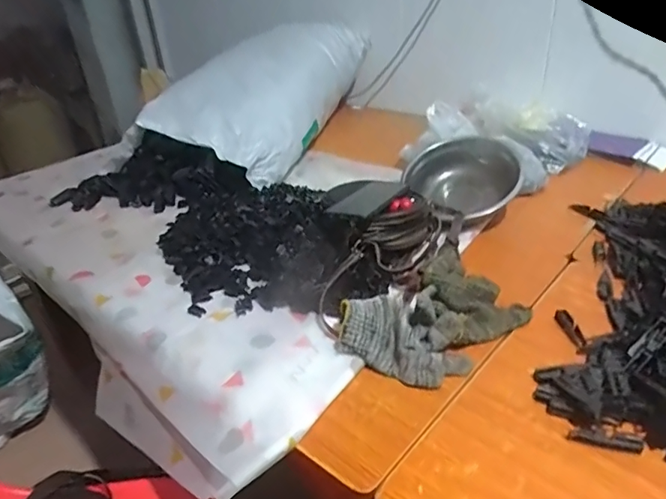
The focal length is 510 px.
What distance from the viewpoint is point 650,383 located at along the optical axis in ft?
1.714

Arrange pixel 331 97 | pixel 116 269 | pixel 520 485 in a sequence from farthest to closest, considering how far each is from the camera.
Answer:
pixel 331 97 → pixel 116 269 → pixel 520 485

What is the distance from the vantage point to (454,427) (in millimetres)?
530

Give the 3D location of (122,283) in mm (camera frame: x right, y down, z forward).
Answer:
(-335, 54, 807)

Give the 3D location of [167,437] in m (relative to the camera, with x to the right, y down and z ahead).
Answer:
(-0.211, 0.240, 0.646)

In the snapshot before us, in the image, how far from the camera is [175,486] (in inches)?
26.82

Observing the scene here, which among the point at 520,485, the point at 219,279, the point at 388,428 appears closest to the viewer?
the point at 520,485

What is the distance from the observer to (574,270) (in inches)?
29.31

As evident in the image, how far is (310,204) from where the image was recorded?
93.9cm

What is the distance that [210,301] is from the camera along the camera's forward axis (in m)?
0.740

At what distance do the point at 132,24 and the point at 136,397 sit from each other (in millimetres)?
1588

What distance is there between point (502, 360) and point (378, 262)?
0.221m

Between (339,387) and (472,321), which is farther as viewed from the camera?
(472,321)

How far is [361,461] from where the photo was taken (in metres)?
0.498

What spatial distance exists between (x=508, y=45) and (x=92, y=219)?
3.217 ft

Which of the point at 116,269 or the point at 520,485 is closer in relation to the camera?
the point at 520,485

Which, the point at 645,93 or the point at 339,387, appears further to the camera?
the point at 645,93

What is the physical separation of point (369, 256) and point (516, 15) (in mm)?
748

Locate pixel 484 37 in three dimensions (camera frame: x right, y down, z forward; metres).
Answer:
(0.356, -0.498, 1.185)

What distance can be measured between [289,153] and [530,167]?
0.478 meters

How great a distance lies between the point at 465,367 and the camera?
0.596 m

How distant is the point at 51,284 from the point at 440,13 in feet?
3.478

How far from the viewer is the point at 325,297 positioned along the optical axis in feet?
2.273
